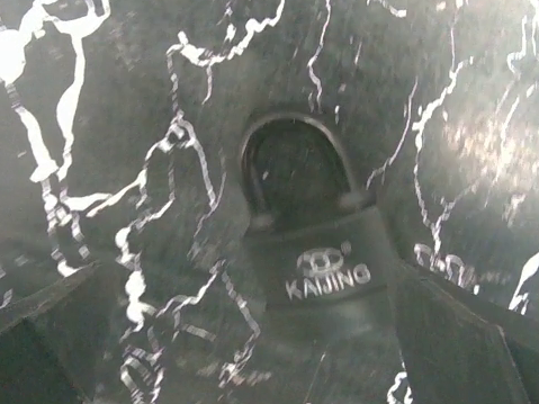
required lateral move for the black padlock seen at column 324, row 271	right
